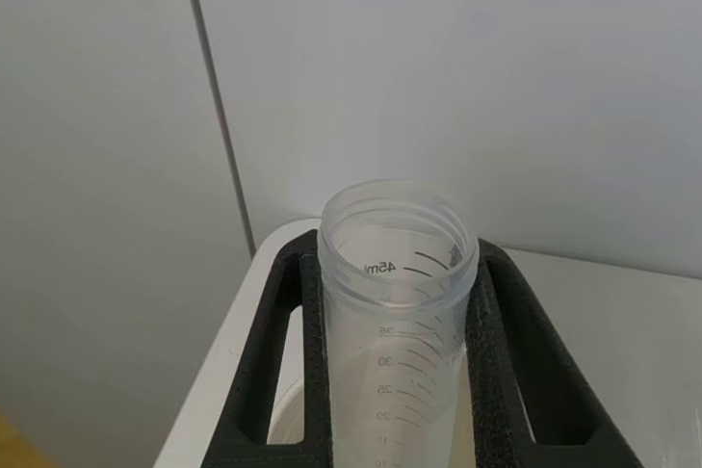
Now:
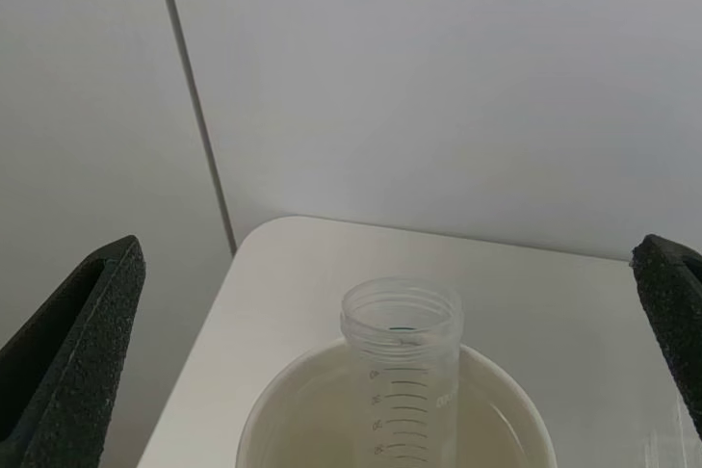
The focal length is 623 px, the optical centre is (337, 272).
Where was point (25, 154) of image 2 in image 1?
[48, 152]
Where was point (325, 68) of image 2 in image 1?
[348, 72]
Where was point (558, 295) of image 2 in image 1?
[576, 302]
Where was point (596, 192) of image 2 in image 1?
[618, 200]
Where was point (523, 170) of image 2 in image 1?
[544, 177]
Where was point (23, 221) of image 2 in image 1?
[45, 217]
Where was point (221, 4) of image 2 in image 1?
[245, 7]
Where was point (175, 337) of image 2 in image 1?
[192, 335]
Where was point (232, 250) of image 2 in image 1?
[251, 252]
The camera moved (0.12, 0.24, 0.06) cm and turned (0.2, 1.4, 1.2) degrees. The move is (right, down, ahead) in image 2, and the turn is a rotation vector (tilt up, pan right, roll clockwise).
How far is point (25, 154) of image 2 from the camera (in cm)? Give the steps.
In image 1: (48, 152)
Lens distortion: small
With the camera's turn undone = (48, 152) rotated by (-0.2, -1.4, -1.2) degrees = (27, 159)
Shift in y = 159 - 154 = 5 px, too small to triangulate
Depth by eye: about 37.2 cm
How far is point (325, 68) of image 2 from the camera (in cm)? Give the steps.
In image 1: (348, 72)
Lens distortion: small
With the camera's turn undone = (348, 72) rotated by (-0.2, -1.4, -1.2) degrees = (329, 74)
Shift in y = 74 - 68 = 6 px, too small to triangulate
Depth by eye: about 27.4 cm
